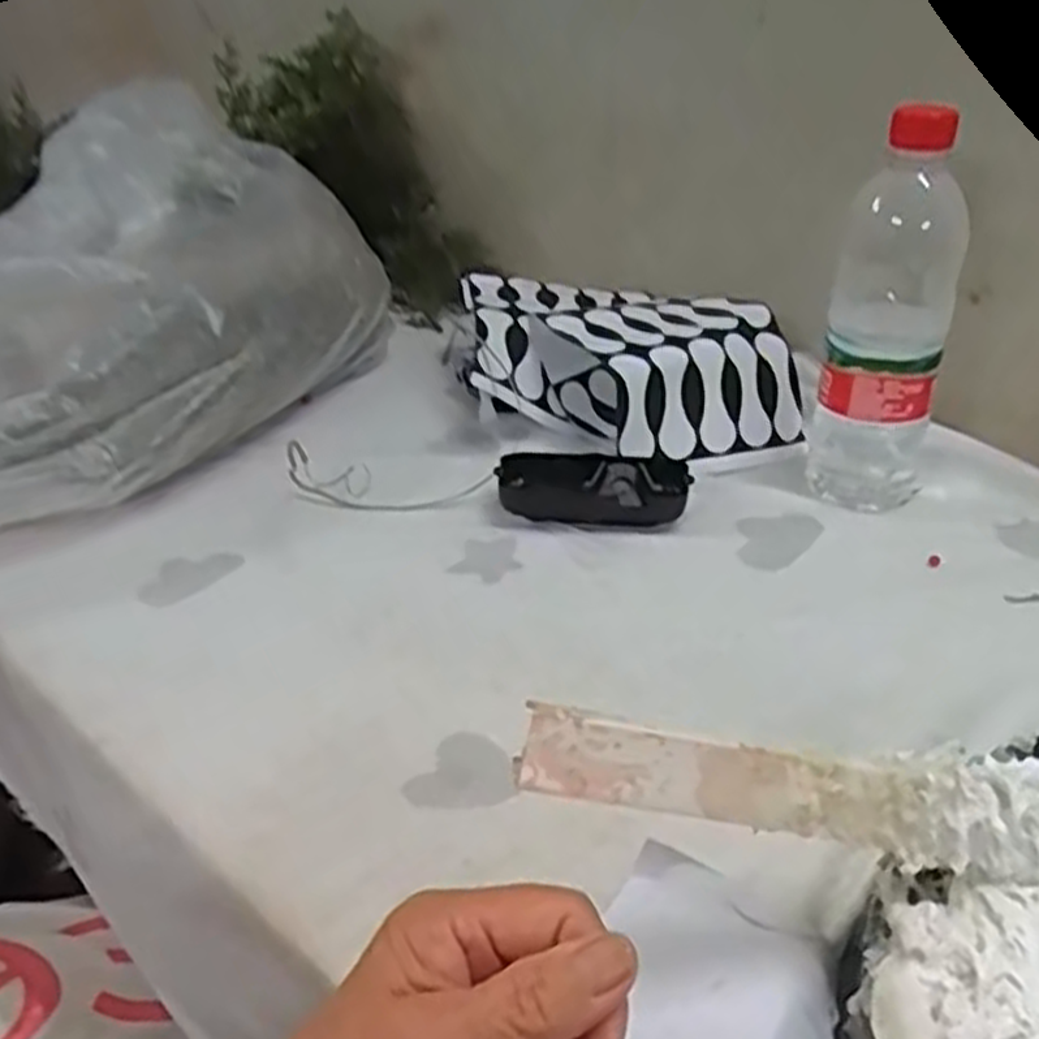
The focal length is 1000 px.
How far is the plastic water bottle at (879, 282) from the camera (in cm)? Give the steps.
Endpoints: (936, 104), (848, 508)
True size: about 23.6 cm
Apparent size = sqrt((936 - 848)^2 + (508 - 104)^2) = 413 px
Distance = focal length * true size / apparent size = 1000 * 23.6 / 413 = 57.1 cm
